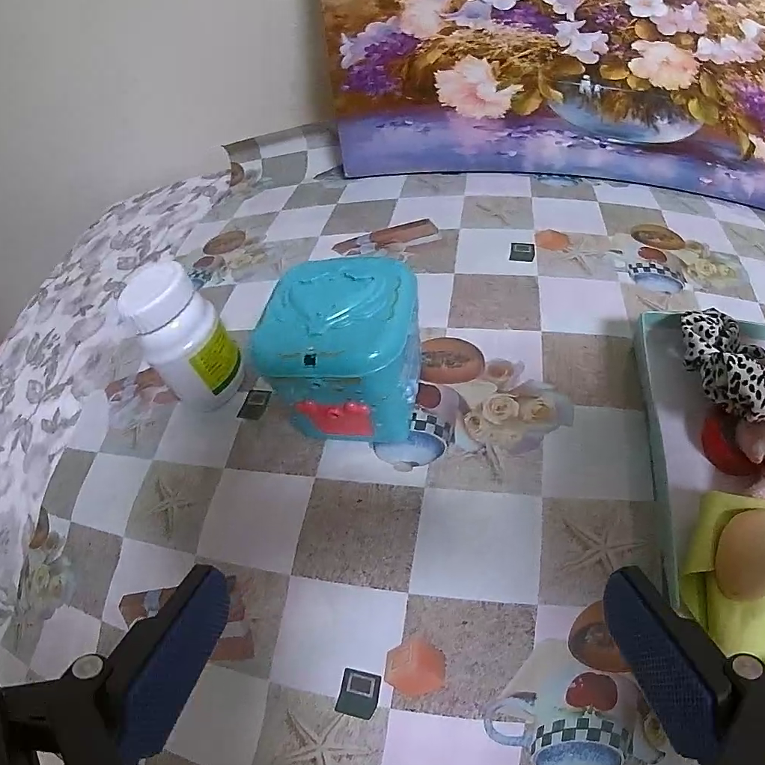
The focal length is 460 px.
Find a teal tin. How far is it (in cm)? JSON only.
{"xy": [341, 357], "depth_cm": 20.6}
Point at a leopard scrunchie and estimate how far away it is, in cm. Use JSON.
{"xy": [727, 364], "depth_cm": 20.0}
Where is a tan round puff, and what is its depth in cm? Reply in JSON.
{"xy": [751, 553], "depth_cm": 18.0}
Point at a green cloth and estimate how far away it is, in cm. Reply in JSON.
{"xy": [752, 629], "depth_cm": 17.7}
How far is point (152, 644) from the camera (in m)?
0.07
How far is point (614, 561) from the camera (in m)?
0.22
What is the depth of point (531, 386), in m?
0.28
